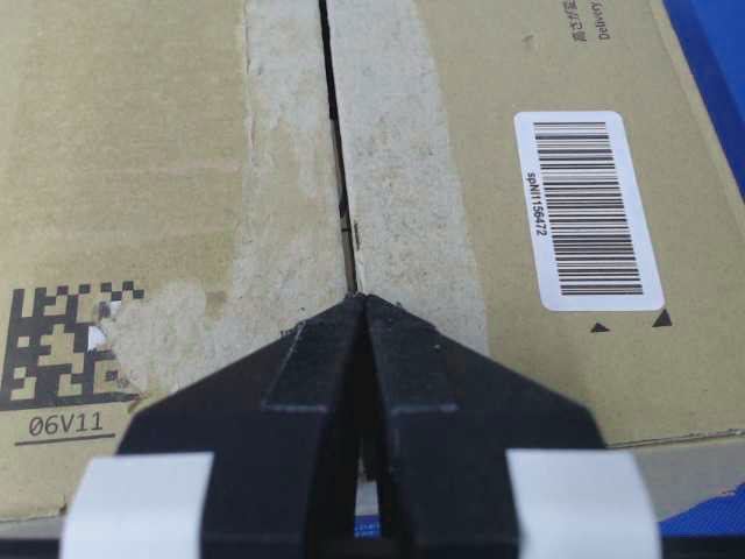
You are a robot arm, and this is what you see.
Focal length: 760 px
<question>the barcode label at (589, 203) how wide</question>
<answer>0.029 meters.</answer>
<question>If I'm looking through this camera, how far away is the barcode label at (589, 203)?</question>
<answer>0.182 meters.</answer>
